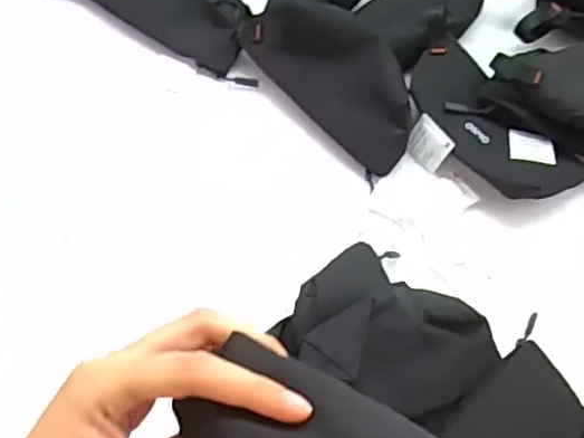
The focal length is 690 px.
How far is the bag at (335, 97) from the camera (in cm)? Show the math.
Edges: (247, 17), (397, 162)
Actual size ≈ 20.1 cm
Size in the image = √((397 − 247)² + (162 − 17)²) = 209 px
Distance = focal length × actual size / size in the image = 690 × 20.1 / 209 = 66.4 cm
